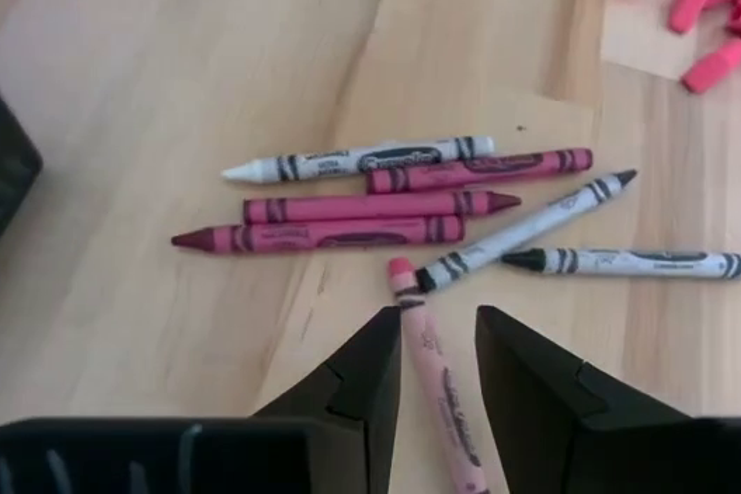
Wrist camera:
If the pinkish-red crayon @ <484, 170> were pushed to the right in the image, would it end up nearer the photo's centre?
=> No
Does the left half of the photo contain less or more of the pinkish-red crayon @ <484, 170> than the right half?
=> Less
